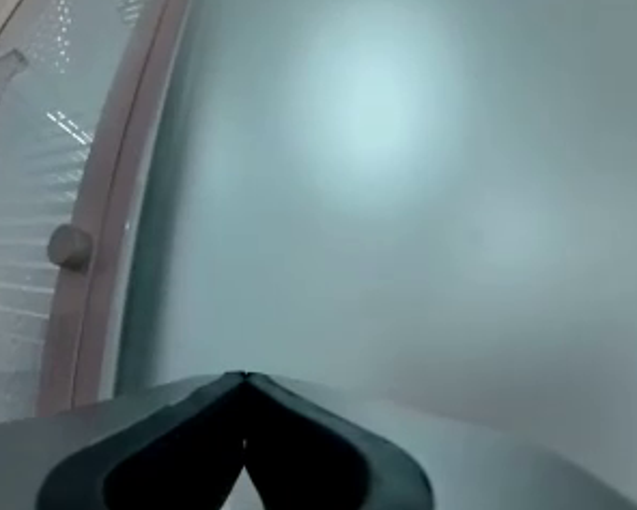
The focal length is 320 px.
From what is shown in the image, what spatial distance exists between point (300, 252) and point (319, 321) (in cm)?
4.7

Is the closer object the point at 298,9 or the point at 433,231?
the point at 433,231

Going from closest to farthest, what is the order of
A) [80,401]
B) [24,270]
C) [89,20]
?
[80,401] < [24,270] < [89,20]

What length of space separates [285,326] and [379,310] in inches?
2.37

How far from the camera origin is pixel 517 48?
0.794 feet

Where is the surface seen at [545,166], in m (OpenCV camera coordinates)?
(0.169, -0.059, 0.217)

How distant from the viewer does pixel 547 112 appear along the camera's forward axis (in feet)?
0.742

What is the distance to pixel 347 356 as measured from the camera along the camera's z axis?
7.93 inches

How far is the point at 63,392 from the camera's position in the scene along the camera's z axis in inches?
6.88

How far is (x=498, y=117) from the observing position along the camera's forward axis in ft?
0.752

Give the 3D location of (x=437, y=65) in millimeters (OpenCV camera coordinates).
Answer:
(106, -154, 244)

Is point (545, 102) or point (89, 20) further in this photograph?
point (89, 20)

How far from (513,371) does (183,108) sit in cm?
32.0

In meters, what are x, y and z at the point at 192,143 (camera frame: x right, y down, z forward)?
(-0.104, -0.093, 0.246)

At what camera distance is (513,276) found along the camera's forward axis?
8.00 inches

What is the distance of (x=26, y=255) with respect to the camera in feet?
0.737

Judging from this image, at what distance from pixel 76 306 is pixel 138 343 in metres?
0.052

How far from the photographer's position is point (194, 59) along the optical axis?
0.880 ft

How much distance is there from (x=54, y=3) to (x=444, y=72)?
0.616 meters

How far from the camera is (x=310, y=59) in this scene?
256 mm

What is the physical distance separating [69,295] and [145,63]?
21.3cm

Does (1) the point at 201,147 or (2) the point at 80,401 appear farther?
(1) the point at 201,147

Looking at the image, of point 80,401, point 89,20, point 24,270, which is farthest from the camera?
point 89,20
